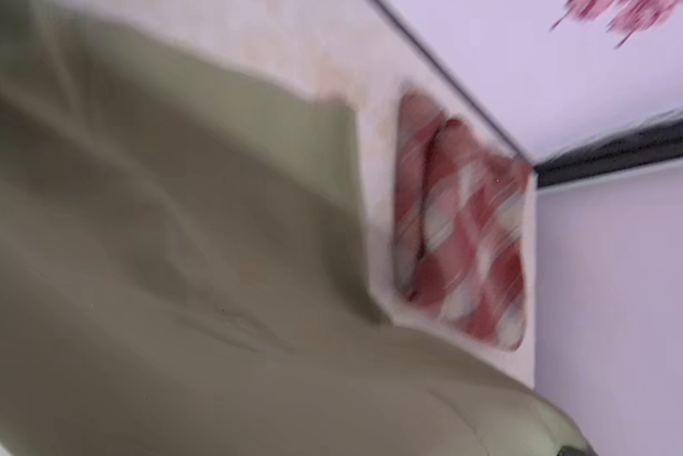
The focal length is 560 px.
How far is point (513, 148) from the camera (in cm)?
88.9
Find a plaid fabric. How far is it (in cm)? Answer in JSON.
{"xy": [456, 182], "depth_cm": 57.0}
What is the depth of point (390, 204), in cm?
55.8
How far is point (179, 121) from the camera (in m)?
0.382
